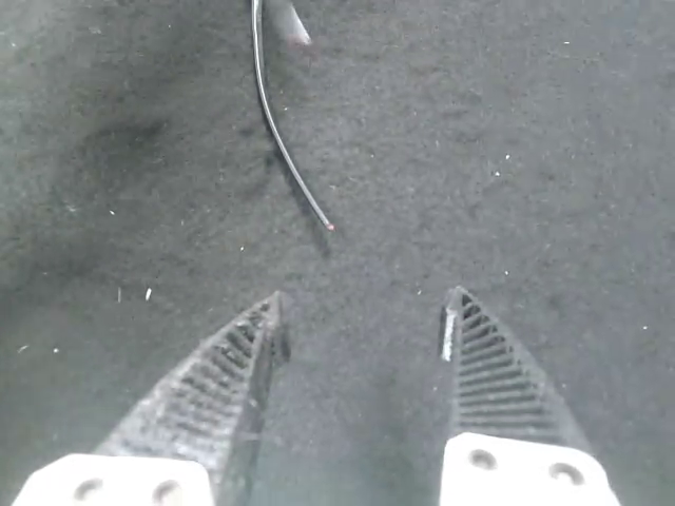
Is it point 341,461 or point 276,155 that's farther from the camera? Farther: point 276,155
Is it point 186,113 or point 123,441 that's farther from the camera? Farther: point 186,113
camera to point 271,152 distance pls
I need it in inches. Depth: 8.0 inches.
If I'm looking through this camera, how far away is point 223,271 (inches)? It's 7.2 inches away.
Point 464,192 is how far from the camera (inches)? Roughly 8.0 inches.
